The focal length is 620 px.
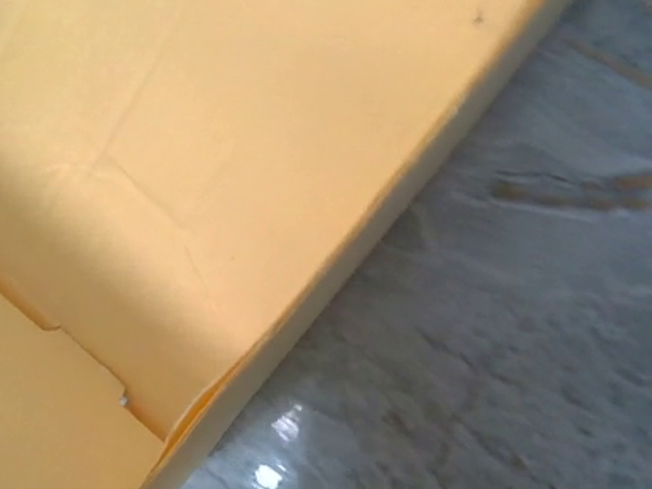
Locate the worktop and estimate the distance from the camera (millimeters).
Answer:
[589,275], 91 millimeters

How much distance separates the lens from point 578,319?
9.2 cm

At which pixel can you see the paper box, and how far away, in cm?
(113,148), 10.9 cm

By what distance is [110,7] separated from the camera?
0.107 metres

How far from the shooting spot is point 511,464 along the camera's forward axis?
0.315ft

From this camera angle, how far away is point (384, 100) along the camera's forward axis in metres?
0.095

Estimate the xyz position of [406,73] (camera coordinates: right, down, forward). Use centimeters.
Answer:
(1.2, -2.5, 9.3)

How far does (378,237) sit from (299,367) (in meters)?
0.027

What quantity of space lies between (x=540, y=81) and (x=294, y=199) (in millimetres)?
40

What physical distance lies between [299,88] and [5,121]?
5.8 centimetres

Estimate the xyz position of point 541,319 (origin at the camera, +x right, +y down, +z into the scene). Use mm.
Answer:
(32, 11, 94)

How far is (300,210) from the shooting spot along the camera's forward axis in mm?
100

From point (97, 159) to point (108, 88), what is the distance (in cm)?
1.2

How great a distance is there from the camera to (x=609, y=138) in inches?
3.54

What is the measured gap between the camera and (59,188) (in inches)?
4.43

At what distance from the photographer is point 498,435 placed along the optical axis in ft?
0.316
